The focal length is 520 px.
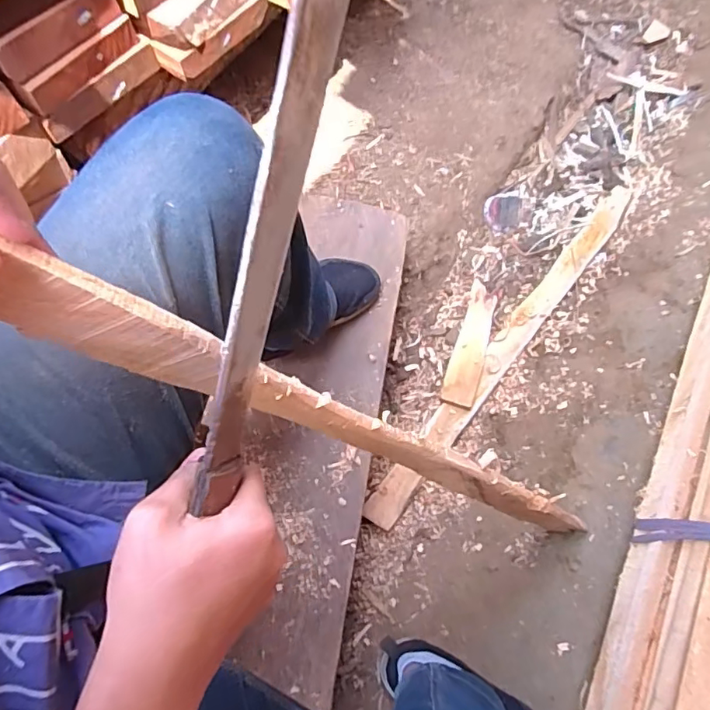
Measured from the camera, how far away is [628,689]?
0.57 metres

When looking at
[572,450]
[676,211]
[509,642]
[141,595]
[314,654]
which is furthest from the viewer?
[676,211]

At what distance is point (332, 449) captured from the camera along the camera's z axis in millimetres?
765

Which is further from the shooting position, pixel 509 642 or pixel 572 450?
pixel 572 450

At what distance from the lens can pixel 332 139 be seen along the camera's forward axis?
1084mm

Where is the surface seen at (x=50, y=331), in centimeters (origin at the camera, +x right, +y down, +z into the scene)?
(-14.3, -1.1, 25.9)

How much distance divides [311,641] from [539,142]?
1.06 m

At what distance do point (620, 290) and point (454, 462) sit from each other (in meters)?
0.72

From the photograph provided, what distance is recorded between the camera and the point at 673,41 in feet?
4.24

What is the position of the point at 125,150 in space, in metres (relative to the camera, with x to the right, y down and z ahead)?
(-0.146, -0.131, 0.353)

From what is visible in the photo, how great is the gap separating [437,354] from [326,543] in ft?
1.43

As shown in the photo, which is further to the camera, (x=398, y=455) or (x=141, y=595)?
(x=398, y=455)

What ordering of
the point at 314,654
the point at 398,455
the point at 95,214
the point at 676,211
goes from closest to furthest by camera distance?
the point at 95,214
the point at 398,455
the point at 314,654
the point at 676,211

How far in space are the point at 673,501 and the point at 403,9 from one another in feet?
3.84

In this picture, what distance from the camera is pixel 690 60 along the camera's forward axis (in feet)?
4.19

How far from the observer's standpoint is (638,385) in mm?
888

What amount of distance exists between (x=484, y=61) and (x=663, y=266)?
60.7 cm

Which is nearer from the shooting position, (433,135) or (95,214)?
(95,214)

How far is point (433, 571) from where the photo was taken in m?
0.84

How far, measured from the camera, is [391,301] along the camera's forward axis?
0.85 m

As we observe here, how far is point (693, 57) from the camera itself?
127.5 cm

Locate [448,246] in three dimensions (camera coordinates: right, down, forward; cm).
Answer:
(19.1, -21.6, 105.5)

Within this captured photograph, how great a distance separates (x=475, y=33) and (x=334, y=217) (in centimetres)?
66.8
